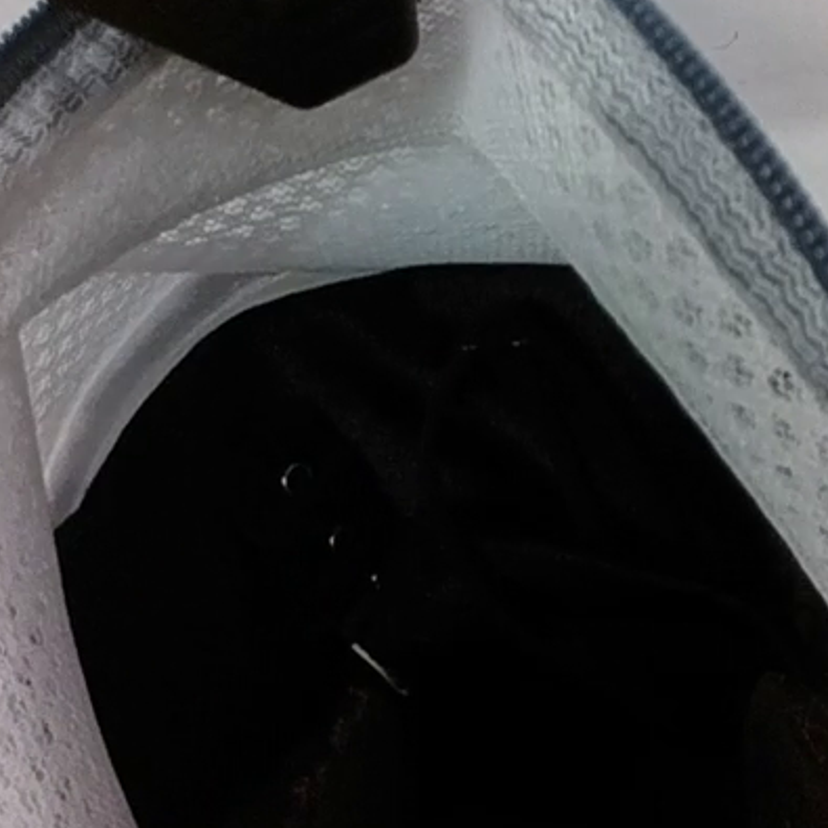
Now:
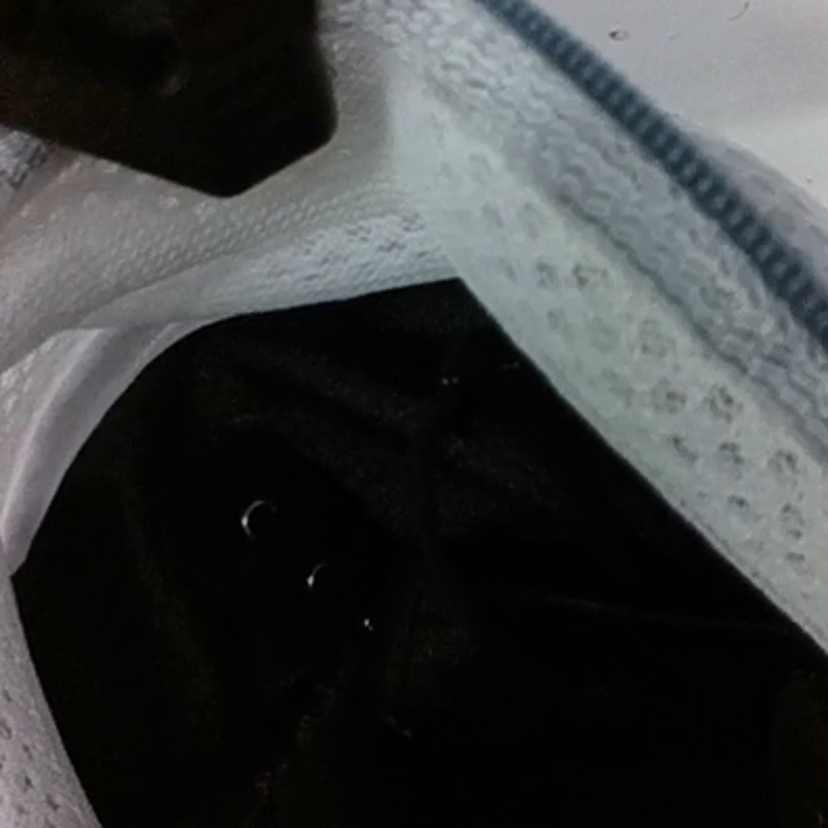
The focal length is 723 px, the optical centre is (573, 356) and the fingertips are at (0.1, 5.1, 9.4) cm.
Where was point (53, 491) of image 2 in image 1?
[102, 456]
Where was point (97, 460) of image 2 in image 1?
[146, 428]
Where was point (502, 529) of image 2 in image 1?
[500, 501]
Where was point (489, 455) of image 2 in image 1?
[492, 429]
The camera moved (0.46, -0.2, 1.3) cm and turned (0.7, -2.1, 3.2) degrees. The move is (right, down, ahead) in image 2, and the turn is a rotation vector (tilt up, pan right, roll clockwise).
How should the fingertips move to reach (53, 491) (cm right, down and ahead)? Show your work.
In image 1: (102, 456)
Lens distortion: too large to triangulate
Estimated depth ≈ 12.0 cm
Right of the camera ≈ -10.7 cm
Down from the camera ≈ 2.8 cm
From the fingertips = (right, down, depth) - fingertips = (-10.7, 2.8, 12.0) - (0.1, 5.1, 9.4) = (-10.8, -2.3, 2.6) cm
Is that point where the fingertips would close? no
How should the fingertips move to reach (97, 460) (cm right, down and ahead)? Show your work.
In image 1: (146, 428)
Lens distortion: too large to triangulate
Estimated depth ≈ 12.4 cm
Right of the camera ≈ -9.7 cm
Down from the camera ≈ 2.1 cm
From the fingertips = (right, down, depth) - fingertips = (-9.7, 2.1, 12.4) - (0.1, 5.1, 9.4) = (-9.8, -3.0, 3.0) cm
Is that point where the fingertips would close? no
